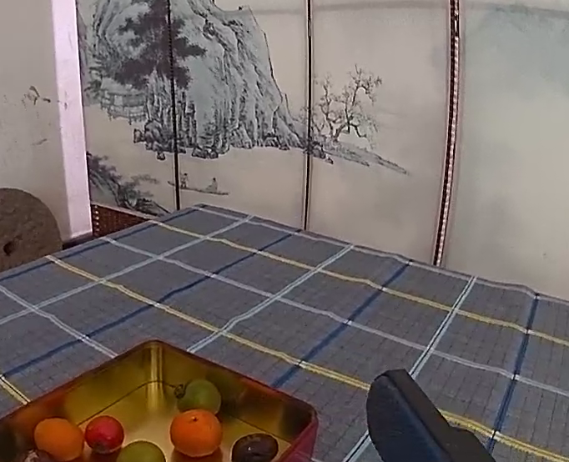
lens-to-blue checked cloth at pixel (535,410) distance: 17.1 inches
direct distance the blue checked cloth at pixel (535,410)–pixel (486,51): 27.9 inches
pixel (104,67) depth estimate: 67.9 inches
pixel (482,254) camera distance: 40.5 inches
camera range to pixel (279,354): 20.4 inches
